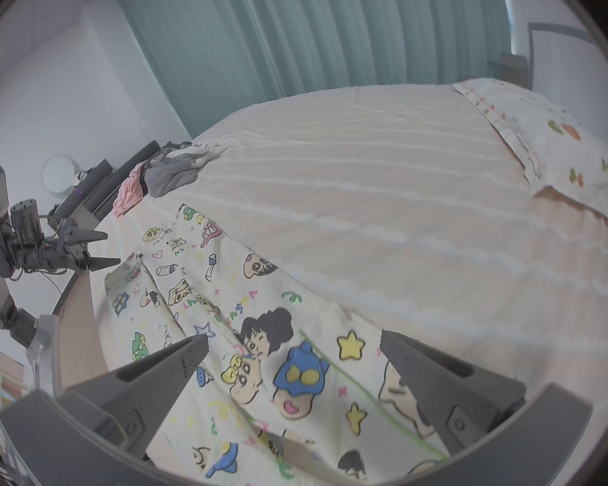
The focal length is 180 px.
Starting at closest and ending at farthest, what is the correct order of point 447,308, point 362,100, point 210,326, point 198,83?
point 447,308
point 210,326
point 362,100
point 198,83

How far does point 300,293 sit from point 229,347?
8.3 cm

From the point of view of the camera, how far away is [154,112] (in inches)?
61.52

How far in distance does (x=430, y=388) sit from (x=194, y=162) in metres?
0.694

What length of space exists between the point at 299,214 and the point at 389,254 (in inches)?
5.08

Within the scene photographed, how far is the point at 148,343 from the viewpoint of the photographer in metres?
0.161

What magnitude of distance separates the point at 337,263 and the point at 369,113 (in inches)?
19.97

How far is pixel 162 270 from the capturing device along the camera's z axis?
238 mm

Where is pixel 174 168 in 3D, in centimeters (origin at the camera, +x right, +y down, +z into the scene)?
(-39.7, -23.5, 47.2)

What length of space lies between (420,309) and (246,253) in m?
0.195

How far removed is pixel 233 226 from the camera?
0.911 ft

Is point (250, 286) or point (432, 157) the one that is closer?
point (250, 286)

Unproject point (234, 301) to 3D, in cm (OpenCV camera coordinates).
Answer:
(-7.4, 6.4, 18.6)

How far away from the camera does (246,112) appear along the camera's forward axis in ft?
3.458

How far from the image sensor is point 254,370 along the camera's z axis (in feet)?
0.414

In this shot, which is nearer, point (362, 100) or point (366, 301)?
point (366, 301)

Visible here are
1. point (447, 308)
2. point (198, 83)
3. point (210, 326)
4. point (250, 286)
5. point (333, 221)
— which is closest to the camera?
point (447, 308)

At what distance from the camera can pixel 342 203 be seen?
24.8 cm

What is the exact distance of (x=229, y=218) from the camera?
11.62 inches

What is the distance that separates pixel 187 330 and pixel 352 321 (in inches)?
6.53

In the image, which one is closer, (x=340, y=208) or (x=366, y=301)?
(x=366, y=301)

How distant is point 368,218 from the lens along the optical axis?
0.220 metres

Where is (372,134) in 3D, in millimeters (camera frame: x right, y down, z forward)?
(154, -238, 364)
